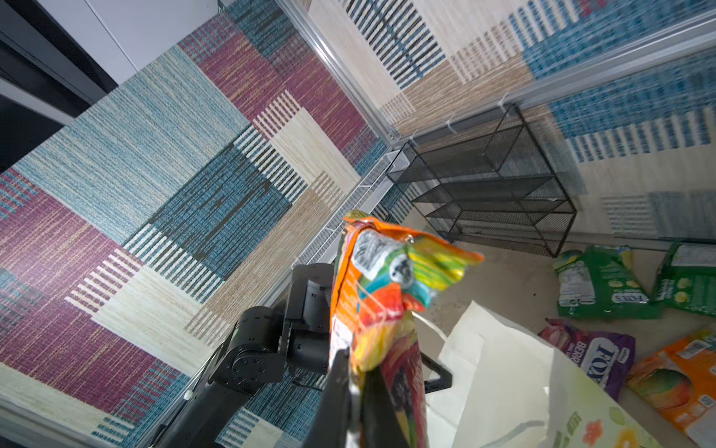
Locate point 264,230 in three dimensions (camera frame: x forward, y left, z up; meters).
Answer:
(0.686, 0.244, -0.025)

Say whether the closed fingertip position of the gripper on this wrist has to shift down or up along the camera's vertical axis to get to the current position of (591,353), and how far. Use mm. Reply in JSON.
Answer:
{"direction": "down", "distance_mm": 157}

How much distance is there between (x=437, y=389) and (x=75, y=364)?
2.408ft

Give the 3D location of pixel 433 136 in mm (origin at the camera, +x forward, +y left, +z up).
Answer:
(655, -208, 206)

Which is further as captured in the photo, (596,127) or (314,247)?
(314,247)

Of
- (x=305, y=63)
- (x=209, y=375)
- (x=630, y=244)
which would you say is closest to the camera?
(x=209, y=375)

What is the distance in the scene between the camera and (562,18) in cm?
37.1

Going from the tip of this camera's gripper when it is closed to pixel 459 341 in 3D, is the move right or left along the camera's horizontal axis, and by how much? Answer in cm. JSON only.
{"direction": "right", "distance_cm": 14.1}

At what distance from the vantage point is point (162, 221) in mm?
587

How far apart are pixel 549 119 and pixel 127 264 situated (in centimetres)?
93.2

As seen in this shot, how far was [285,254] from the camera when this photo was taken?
0.712 metres

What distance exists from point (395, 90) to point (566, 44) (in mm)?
366

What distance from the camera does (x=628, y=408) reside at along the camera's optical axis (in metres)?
0.391

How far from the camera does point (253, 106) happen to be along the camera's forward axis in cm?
66.1

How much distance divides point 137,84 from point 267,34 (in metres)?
0.327

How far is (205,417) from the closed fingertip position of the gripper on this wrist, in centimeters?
30.9

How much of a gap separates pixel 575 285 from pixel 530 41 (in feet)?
1.439

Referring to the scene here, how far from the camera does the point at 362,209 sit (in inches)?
28.56

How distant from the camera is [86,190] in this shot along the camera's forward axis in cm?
52.6

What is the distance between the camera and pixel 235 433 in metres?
0.674

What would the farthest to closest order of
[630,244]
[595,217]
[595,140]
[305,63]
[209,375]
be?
[305,63] > [595,217] > [630,244] > [595,140] > [209,375]

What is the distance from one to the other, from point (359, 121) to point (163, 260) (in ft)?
2.090

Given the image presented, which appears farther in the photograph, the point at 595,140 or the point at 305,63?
the point at 305,63

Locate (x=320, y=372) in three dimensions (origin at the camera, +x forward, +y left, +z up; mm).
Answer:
(303, 41, -170)

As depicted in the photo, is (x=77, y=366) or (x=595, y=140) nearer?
(x=595, y=140)

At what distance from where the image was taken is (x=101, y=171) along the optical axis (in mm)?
535

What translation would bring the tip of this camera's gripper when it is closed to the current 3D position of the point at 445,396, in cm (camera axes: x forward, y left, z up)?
(22.5, -11.7, -15.7)
